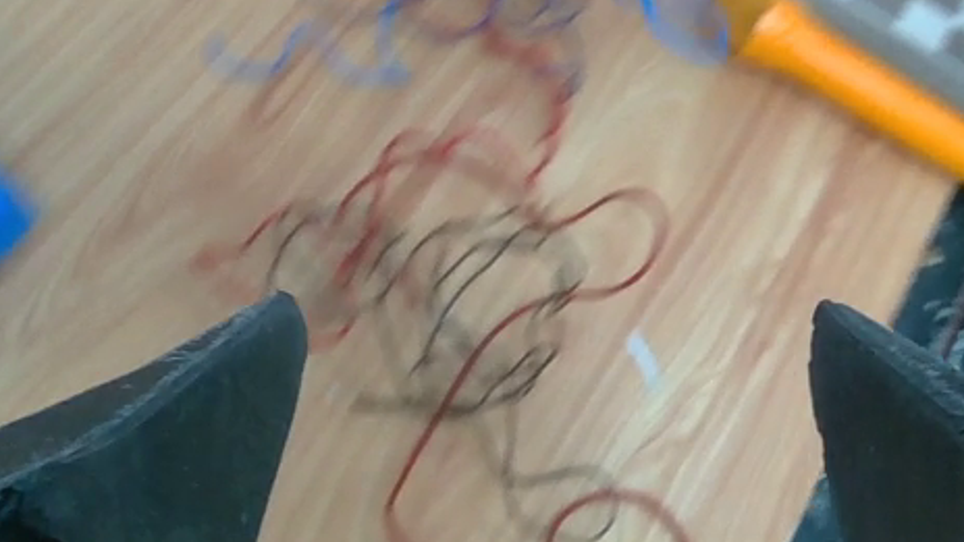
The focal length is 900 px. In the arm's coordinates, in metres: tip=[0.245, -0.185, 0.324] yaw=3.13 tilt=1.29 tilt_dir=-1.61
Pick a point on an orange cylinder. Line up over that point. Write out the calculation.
Orange cylinder: at (786, 44)
Where the gripper would land: (475, 499)
Gap right in the picture: about 0.167 m
Gap up in the picture: about 0.252 m
Picture right, in the arm's axes = (cos(yaw), sin(yaw)) = (cos(3.13), sin(3.13)) = (-1.000, 0.012)
Picture up, in the arm's axes = (-sin(yaw), cos(yaw)) = (-0.012, -1.000)
Move = gap right * picture right + gap up * picture up = 0.167 * (-1.000, 0.012) + 0.252 * (-0.012, -1.000) = (-0.170, -0.250) m
New position = tip + move = (0.245, -0.185) + (-0.170, -0.250) = (0.075, -0.435) m
Distance to move = sqrt((-0.170)^2 + (-0.250)^2) = 0.302 m
Lined up before the move (within 0.02 m)? 0.302 >= 0.02, so no
